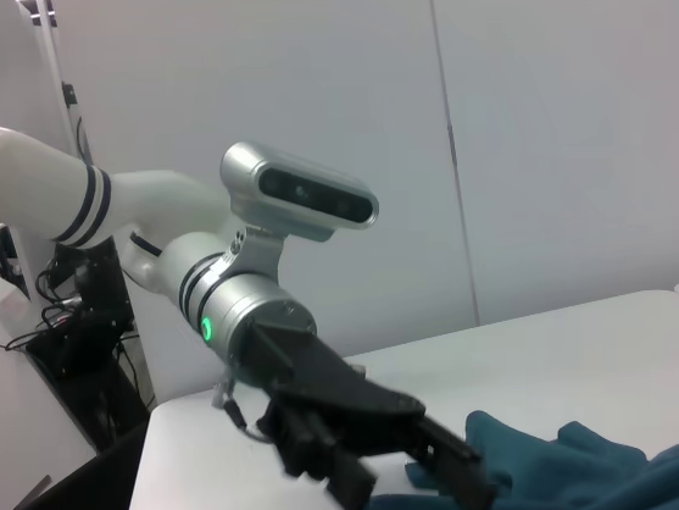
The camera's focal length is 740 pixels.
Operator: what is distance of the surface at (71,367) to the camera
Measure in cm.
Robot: 176.6 cm.
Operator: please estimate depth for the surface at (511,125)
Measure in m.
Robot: 0.947 m.
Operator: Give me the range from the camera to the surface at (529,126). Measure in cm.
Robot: 94.9 cm.
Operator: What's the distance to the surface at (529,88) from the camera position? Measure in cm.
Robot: 94.0 cm.
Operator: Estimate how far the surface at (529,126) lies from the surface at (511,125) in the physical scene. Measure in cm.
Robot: 2.4 cm.
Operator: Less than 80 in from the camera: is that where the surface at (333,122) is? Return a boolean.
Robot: True
